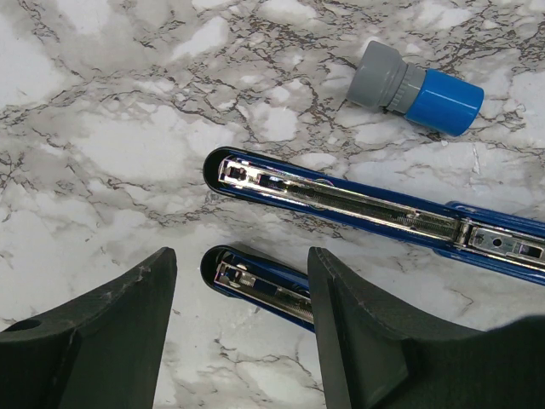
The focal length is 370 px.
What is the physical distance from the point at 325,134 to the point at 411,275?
0.099m

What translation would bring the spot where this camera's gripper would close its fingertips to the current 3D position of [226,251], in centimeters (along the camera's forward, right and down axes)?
(6.2, -1.5, 0.7)

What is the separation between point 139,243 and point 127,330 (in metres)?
0.164

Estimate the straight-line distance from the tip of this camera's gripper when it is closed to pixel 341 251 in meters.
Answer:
0.095

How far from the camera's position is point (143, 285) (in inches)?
4.08

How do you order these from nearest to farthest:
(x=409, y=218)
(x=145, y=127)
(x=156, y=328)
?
(x=156, y=328) → (x=409, y=218) → (x=145, y=127)

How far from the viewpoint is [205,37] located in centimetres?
23.1

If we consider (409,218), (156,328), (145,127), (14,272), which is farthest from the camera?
(14,272)

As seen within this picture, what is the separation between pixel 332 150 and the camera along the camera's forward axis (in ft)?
0.733

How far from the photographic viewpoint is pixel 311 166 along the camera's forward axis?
226 millimetres

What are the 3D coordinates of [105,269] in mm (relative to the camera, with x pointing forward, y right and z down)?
(250, -116, 45)

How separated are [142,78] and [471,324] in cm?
25.3

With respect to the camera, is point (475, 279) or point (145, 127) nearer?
point (475, 279)

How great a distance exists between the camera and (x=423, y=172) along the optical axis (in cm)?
21.7

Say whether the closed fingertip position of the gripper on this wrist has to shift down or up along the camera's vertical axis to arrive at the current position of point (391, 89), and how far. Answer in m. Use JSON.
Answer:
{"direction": "up", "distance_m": 0.079}

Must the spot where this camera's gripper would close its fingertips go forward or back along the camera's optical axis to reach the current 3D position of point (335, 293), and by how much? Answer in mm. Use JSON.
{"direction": "back", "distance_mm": 49}

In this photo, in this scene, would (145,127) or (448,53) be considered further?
(145,127)

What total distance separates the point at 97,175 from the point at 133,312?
0.180 meters

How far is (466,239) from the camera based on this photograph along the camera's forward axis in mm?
191

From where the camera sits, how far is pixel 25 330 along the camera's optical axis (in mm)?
68

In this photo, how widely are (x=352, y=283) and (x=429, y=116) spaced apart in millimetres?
128

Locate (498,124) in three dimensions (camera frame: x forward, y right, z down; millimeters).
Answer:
(209, 127, -45)

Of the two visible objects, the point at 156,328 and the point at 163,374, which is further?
the point at 163,374

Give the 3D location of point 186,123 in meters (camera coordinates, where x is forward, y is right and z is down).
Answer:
(0.236, -0.056, -0.052)

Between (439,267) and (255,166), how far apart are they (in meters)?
0.123

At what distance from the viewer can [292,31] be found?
22.3cm

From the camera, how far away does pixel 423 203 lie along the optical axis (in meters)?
0.194
